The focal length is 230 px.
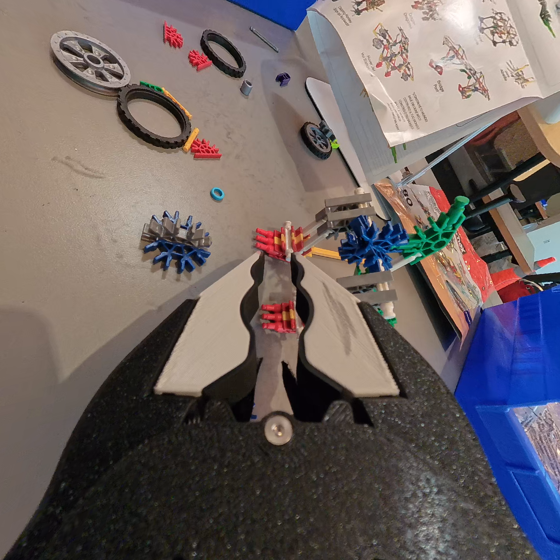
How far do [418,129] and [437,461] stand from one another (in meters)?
0.214

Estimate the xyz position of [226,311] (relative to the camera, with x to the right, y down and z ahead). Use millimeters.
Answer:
(-20, 12, 90)

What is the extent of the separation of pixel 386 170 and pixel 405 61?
88mm

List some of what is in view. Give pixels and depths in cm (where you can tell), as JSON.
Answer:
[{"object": "blue bin", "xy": [515, 363], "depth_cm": 26.0}, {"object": "small assembly", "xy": [363, 239], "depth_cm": 13.1}, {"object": "grey tabletop", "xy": [91, 272], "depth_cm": 11.4}, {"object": "grey wheel hub", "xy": [90, 62], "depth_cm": 14.3}, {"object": "light-blue ring", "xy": [217, 194]}, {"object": "illustrated instruction sheet", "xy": [424, 60], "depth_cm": 18.3}]

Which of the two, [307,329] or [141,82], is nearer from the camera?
[307,329]

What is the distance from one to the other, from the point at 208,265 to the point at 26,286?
3.18 inches

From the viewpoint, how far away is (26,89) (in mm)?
124

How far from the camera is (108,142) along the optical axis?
140 mm

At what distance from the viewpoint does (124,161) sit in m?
0.141

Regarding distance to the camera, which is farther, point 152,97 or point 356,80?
point 356,80

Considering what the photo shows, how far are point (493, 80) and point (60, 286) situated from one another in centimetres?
31.3

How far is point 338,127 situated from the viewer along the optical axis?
0.327 m

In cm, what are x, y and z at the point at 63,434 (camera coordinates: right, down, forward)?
(-8.4, 6.0, 9.1)

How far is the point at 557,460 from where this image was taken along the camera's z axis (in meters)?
0.255

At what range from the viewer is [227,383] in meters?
0.066

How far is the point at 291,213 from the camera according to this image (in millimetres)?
214

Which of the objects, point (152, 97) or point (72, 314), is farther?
point (152, 97)

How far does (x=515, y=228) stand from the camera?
145.6cm
